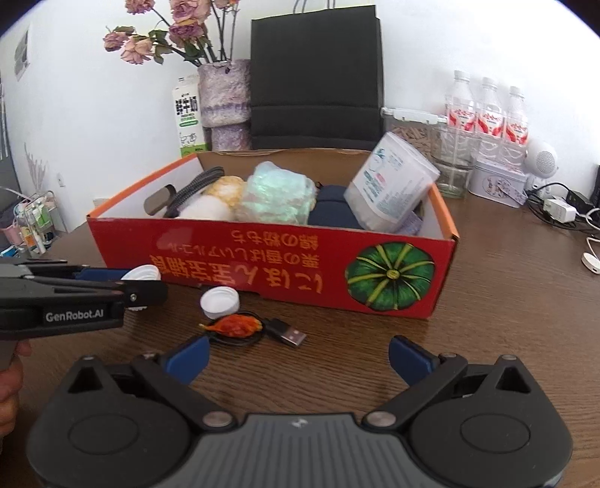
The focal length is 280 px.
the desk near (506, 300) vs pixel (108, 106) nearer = The desk near (506, 300)
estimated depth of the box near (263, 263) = 19.6 cm
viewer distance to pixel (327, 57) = 38.4 cm
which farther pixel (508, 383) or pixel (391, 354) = Pixel (391, 354)
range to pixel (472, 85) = 37.8 cm
